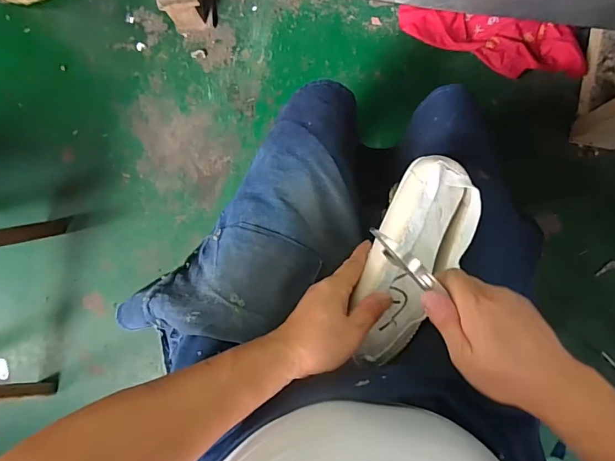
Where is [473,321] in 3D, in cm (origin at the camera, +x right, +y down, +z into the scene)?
(12.6, 6.9, 31.7)

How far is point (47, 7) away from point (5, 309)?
78.1cm

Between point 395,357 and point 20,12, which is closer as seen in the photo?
point 395,357

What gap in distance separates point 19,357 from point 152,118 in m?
0.65

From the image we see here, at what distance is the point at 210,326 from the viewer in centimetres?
41.3

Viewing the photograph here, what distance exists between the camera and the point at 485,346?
1.019 ft

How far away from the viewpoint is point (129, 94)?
3.460ft

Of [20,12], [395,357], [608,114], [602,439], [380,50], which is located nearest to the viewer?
[602,439]

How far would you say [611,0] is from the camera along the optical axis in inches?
11.62

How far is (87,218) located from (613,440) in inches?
41.88

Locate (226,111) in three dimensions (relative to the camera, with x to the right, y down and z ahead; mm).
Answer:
(-195, -288, 1027)

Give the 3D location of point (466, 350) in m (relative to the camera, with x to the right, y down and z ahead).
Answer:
(0.122, 0.092, 0.321)

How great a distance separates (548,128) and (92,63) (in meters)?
1.11

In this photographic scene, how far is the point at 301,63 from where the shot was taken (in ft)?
3.34

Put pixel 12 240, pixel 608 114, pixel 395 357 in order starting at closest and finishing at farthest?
pixel 395 357 → pixel 608 114 → pixel 12 240

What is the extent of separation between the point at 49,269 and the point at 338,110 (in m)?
0.88

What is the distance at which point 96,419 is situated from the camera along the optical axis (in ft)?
0.97

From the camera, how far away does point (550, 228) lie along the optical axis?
92.8cm

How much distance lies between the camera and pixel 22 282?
1071 mm

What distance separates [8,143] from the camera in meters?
1.09

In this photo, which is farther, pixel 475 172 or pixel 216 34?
pixel 216 34

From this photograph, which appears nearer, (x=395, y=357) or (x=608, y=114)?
(x=395, y=357)

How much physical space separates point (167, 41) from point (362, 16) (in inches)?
19.14
